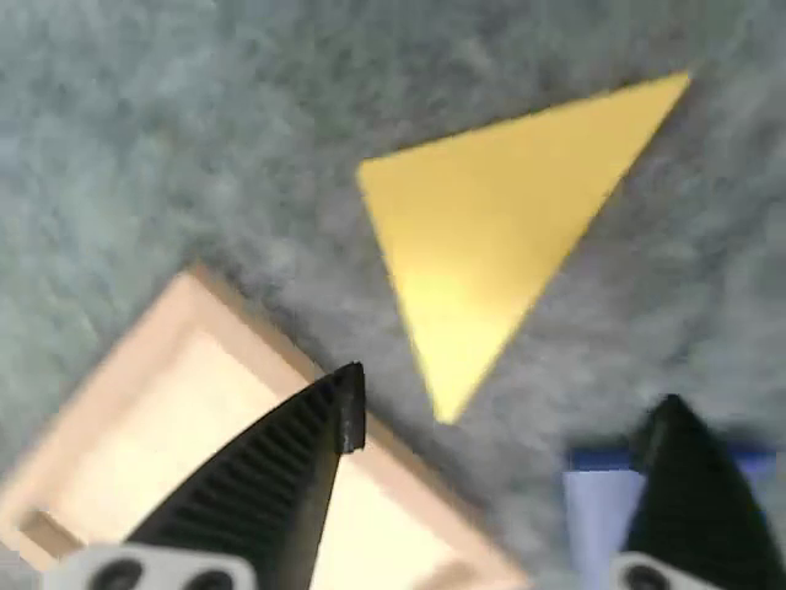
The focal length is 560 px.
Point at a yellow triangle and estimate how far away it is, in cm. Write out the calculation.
Pixel: (479, 212)
Edges: (418, 147), (569, 251)
Size in the image = √((569 - 418)² + (251 - 147)²) = 183 px
Real size ≈ 3.9 cm
Depth = focal length · real size / size in the image = 560 · 3.9 / 183 = 11.9 cm
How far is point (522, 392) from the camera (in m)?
0.14
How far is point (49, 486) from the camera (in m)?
0.18
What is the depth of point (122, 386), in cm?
15.5
